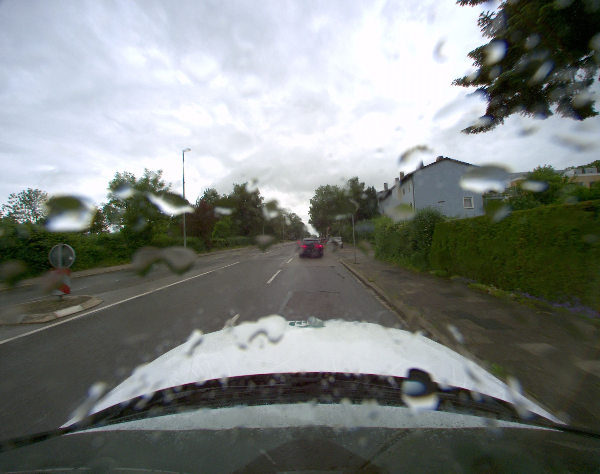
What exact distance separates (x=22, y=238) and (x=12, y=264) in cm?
130

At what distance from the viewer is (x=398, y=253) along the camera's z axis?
401 inches

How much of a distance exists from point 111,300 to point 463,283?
9148 mm

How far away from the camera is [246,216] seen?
155 feet

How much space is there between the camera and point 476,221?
5810 mm

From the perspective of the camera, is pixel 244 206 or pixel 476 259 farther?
pixel 244 206

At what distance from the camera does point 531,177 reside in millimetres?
24517

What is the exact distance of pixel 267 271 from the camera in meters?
9.75

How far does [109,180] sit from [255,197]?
34388 mm

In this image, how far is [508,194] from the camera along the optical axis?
91.3 feet

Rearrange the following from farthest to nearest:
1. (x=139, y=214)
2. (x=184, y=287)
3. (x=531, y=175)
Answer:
(x=531, y=175) > (x=139, y=214) > (x=184, y=287)

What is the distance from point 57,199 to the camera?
4056 cm

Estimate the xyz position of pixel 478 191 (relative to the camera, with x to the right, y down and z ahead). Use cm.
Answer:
(2190, -545, 2828)

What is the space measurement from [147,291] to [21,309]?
7.40 ft

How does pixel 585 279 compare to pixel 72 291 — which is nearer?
pixel 585 279

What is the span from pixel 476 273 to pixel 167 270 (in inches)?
490

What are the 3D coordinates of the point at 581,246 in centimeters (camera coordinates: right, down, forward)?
(434, 17, 351)

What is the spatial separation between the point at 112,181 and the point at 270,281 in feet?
54.9

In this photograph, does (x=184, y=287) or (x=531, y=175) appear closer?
(x=184, y=287)

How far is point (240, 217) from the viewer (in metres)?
46.8

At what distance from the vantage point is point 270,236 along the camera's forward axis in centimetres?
7076

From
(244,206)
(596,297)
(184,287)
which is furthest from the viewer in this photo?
(244,206)

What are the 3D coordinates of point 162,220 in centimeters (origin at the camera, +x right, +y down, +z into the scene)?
(-1253, -133, 1986)
